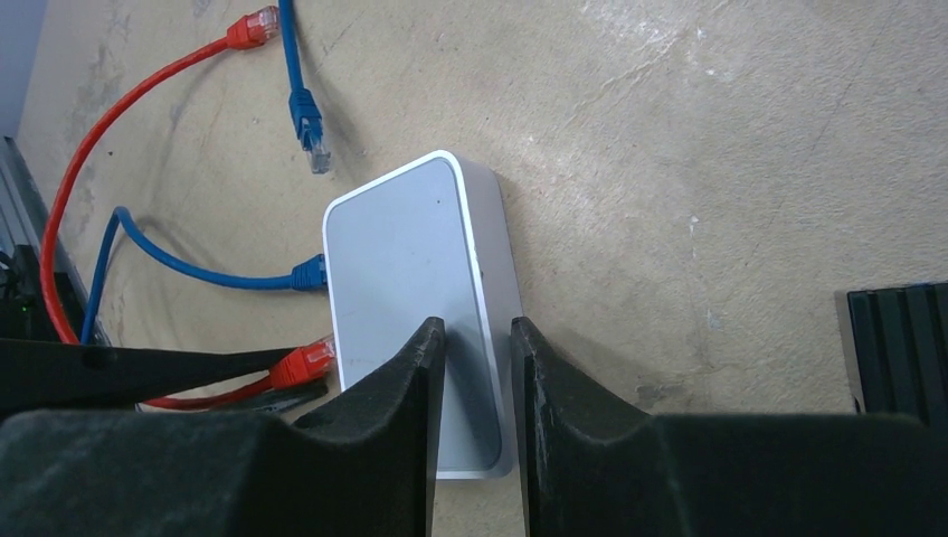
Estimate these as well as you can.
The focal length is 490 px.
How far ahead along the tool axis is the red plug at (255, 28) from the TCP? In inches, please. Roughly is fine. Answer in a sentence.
Projected onto the approach axis, the distance from the fingertips to the red plug at (255, 28) comes to 7 inches.
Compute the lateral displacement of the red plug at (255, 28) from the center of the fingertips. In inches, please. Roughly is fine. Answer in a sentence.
To be in line with the red plug at (255, 28), the fingertips should slide 5 inches to the left.
